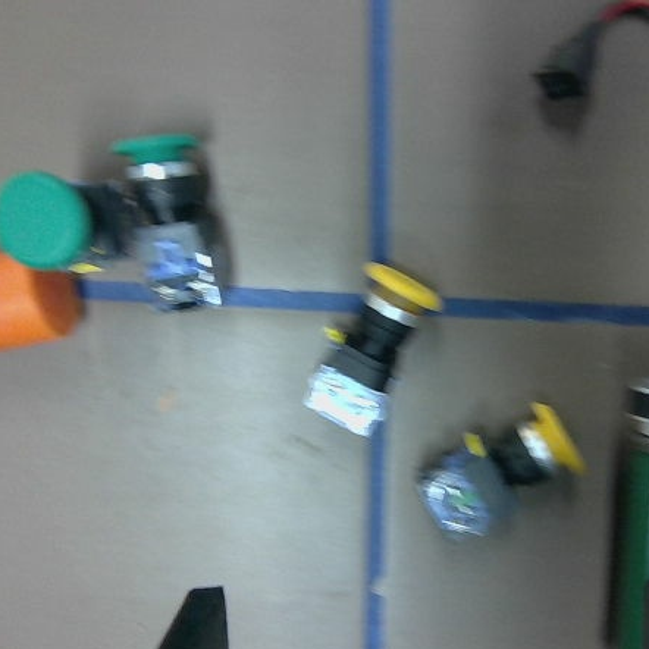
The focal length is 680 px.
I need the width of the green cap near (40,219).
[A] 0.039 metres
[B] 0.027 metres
A
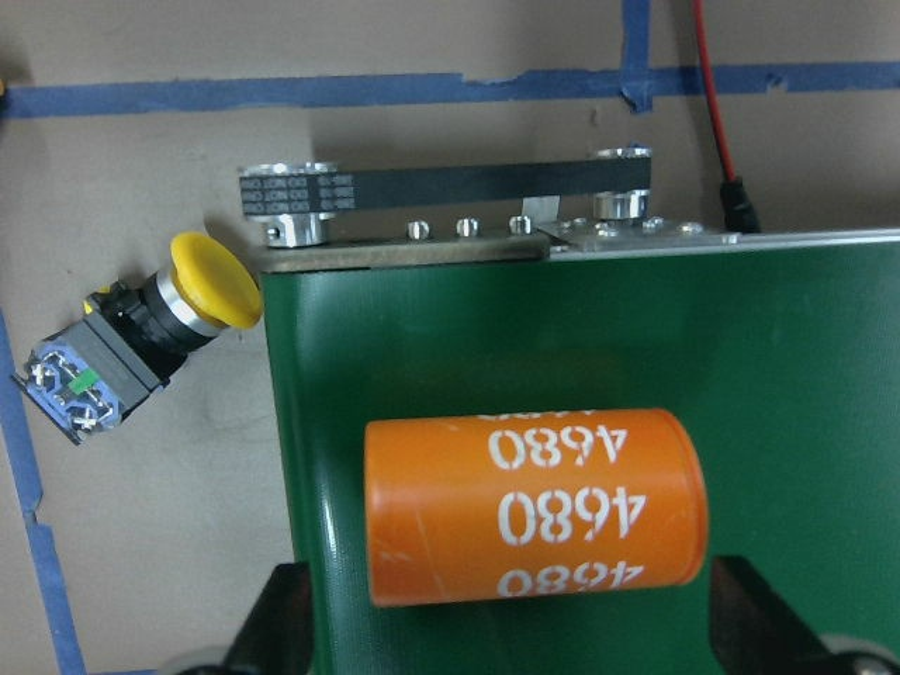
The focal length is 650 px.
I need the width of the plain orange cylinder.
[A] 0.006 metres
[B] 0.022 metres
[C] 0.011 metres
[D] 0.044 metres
D
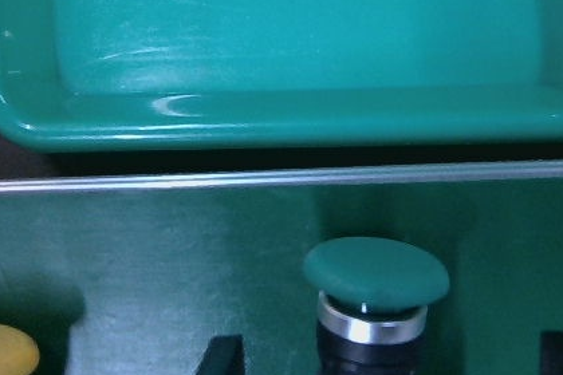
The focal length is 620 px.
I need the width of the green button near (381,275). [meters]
0.022 metres
